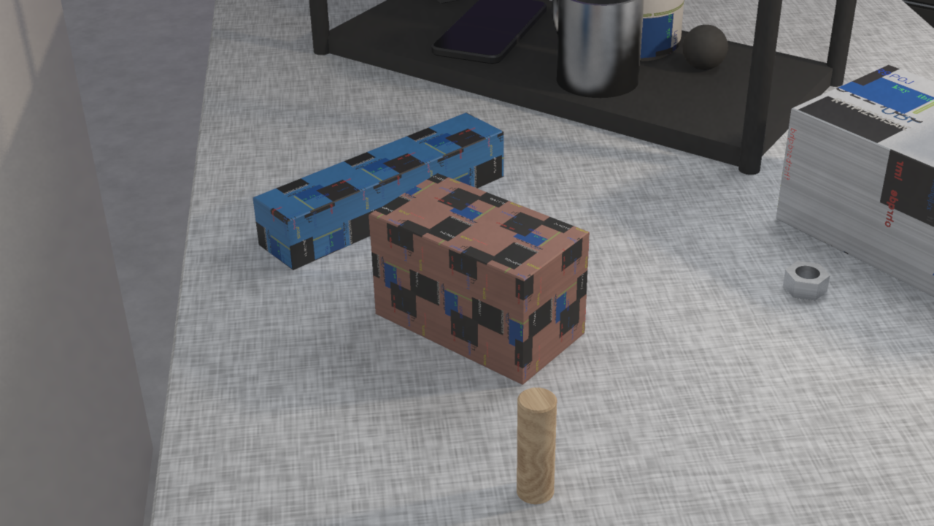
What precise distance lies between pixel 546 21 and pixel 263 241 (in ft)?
1.45

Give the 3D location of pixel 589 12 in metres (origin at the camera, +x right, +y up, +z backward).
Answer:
(0.101, 0.207, -1.018)

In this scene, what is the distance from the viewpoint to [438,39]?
45.18 inches

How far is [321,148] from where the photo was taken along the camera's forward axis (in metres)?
1.03

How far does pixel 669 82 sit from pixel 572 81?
9.0 cm

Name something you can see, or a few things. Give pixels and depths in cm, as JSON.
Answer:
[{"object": "box", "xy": [480, 275], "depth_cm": 74.1}]

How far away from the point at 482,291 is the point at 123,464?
1.10 metres

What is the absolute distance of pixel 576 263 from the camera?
2.502 ft

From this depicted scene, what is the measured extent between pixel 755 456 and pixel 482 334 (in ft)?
0.59

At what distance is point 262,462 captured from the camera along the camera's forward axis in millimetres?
708

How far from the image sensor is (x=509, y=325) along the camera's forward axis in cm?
74.5

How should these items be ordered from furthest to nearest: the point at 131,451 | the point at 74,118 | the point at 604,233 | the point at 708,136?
the point at 131,451 > the point at 74,118 > the point at 708,136 > the point at 604,233

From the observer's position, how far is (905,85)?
89.8 cm

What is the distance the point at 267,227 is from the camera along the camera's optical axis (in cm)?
87.9

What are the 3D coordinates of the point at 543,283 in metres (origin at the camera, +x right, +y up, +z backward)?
(0.046, -0.012, -0.739)

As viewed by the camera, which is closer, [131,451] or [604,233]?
[604,233]

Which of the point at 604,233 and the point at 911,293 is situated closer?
the point at 911,293

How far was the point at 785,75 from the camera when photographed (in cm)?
109.0
